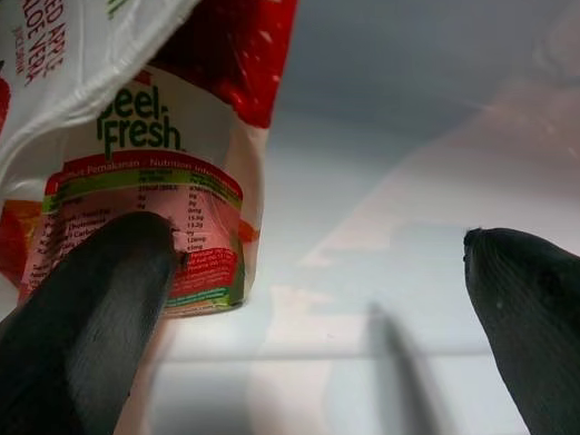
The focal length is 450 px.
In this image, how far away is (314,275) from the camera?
14.7 centimetres

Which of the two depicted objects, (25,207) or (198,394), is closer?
(25,207)

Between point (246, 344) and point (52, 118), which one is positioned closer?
point (52, 118)

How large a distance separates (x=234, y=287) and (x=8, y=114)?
0.063 m

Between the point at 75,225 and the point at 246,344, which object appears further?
the point at 246,344

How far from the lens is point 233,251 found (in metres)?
0.112

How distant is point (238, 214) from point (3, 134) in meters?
0.053

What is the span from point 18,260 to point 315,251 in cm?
9.0

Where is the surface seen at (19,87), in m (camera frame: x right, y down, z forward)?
(-0.051, -0.025, 0.083)

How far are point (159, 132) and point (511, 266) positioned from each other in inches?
2.91

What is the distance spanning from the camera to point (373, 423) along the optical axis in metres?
0.125

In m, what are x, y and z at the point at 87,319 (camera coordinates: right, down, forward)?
(-0.029, 0.014, 0.064)

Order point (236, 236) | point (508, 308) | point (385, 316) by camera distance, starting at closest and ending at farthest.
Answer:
point (508, 308), point (236, 236), point (385, 316)

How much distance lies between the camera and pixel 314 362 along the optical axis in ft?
0.419

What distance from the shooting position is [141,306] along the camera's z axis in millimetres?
83

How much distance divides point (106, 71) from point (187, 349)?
75 mm

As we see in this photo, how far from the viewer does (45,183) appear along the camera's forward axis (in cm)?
8.9

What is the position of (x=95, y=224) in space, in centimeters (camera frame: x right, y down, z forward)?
(-4.2, 0.1, 9.7)

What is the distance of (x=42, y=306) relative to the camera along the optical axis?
0.063 meters

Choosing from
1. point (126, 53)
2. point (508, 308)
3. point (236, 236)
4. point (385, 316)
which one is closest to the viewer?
point (126, 53)

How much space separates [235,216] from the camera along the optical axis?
4.38 inches

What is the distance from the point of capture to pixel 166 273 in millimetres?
97

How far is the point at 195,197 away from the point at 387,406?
0.080 meters
